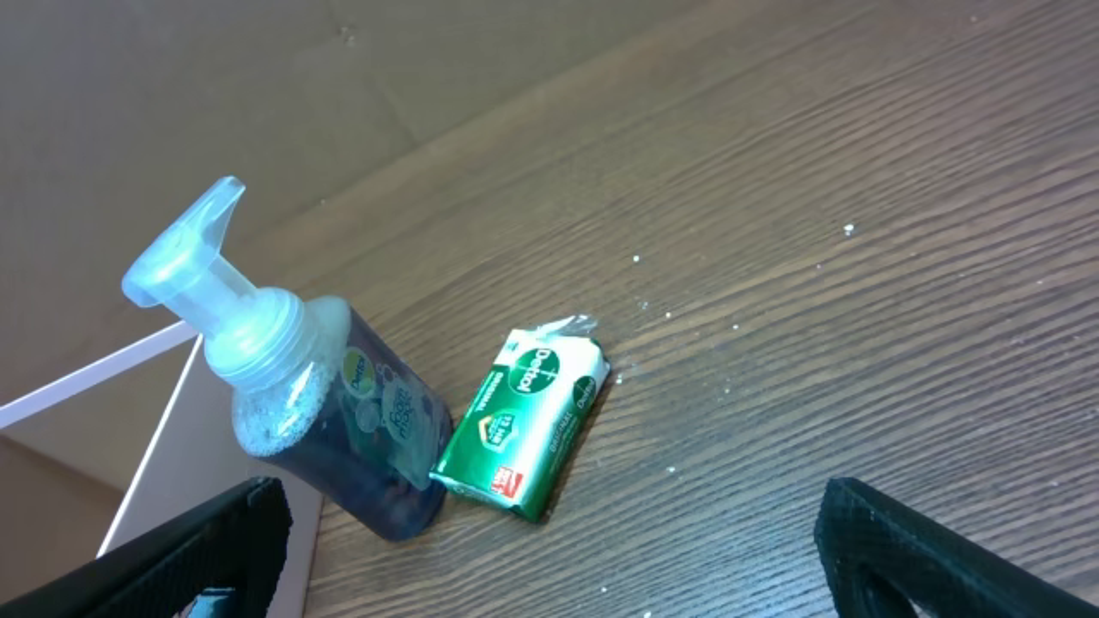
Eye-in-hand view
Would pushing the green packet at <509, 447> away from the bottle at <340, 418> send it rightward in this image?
yes
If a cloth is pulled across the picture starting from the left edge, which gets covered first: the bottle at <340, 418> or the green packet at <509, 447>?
the bottle
